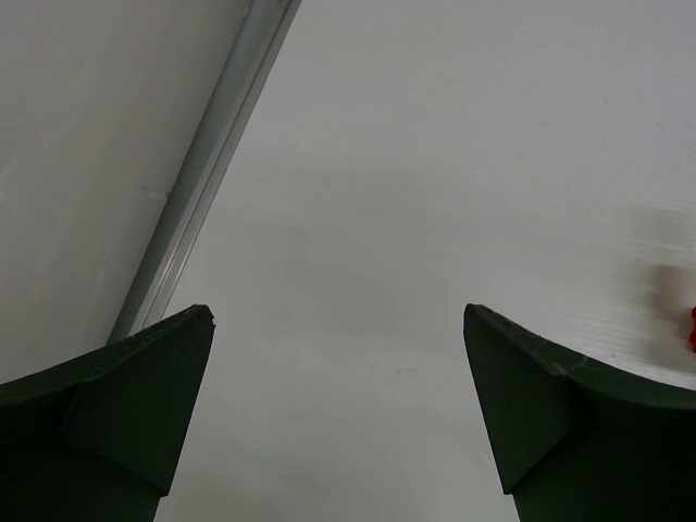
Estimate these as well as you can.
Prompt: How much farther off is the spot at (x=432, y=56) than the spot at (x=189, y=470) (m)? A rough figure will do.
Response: 0.09 m

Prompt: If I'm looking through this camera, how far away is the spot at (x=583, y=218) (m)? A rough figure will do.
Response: 0.31 m

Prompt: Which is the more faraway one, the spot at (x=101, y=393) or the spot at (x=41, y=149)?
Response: the spot at (x=41, y=149)

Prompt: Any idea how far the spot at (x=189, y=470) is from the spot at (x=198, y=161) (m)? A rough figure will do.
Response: 0.32 m

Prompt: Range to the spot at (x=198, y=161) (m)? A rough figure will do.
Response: 0.48 m

